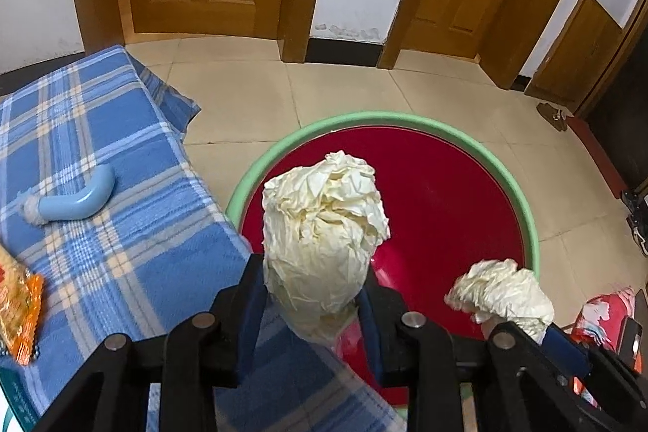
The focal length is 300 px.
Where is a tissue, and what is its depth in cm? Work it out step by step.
Pixel: (325, 223)
Edge pixels: (264, 249), (375, 248)
Span in pixels = √((375 − 264)² + (249 − 248)²) = 111 px
Real span ≈ 3.9 cm
Depth = focal length × real span ÷ span in pixels = 300 × 3.9 ÷ 111 = 10.5 cm
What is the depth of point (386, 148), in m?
0.280
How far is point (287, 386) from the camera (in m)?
0.117
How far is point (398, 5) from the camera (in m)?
1.101
